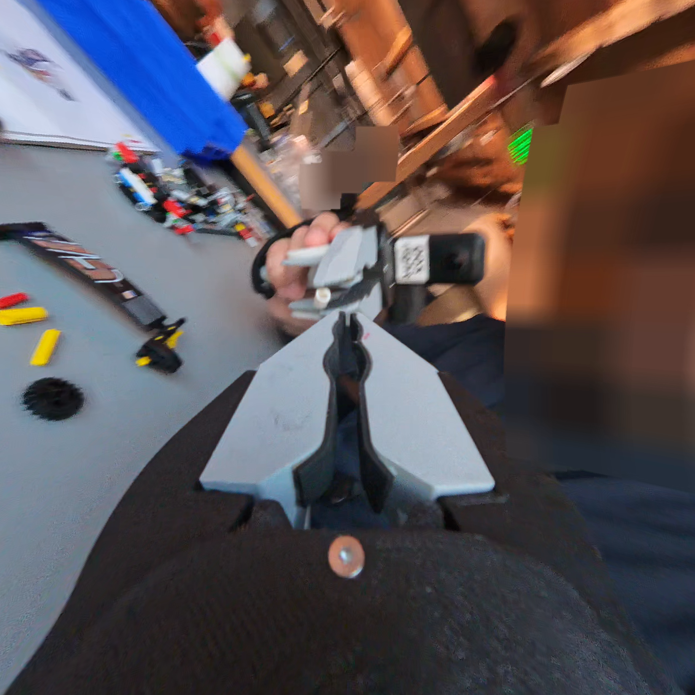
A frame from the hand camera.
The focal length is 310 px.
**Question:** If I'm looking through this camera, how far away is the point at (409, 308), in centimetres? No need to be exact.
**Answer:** 109 centimeters

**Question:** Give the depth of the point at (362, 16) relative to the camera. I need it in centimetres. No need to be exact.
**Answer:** 481 centimeters

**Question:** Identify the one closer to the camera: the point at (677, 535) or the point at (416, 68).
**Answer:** the point at (677, 535)

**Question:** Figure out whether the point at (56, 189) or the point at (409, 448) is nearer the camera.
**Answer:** the point at (409, 448)

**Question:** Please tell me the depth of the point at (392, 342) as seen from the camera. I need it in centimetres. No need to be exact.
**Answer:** 11 centimeters

